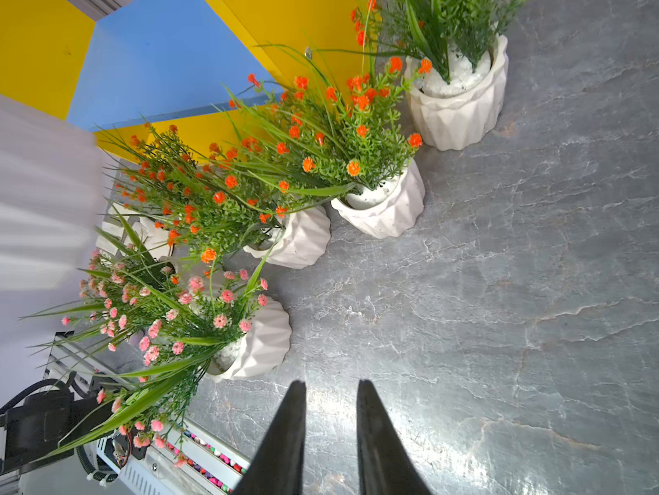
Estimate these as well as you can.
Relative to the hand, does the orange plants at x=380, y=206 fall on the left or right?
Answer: Right for the orange plants at x=380, y=206.
